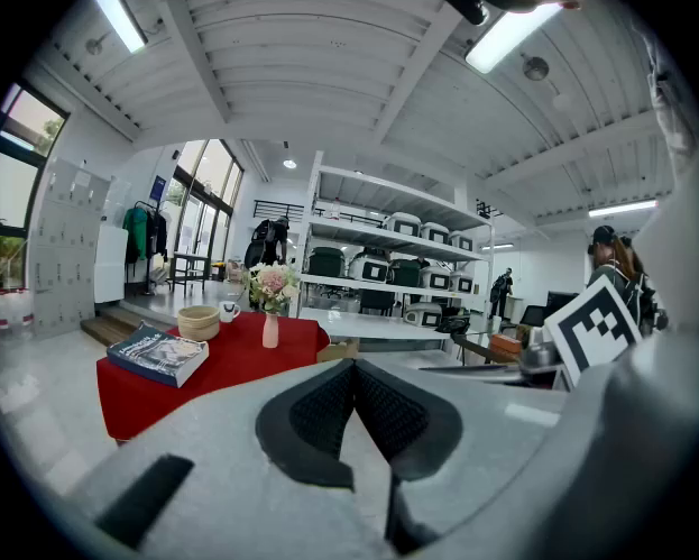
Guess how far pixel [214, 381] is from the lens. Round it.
Pixel [214, 381] appears at a camera distance of 1 ft.
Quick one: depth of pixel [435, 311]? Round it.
The depth of pixel [435, 311] is 5 ft.
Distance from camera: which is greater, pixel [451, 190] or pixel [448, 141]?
Of pixel [451, 190] and pixel [448, 141], the one with the larger depth is pixel [451, 190].
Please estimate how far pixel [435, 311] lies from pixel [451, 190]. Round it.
The straight-line distance between pixel [435, 311] and pixel [451, 190] is 15 ft.
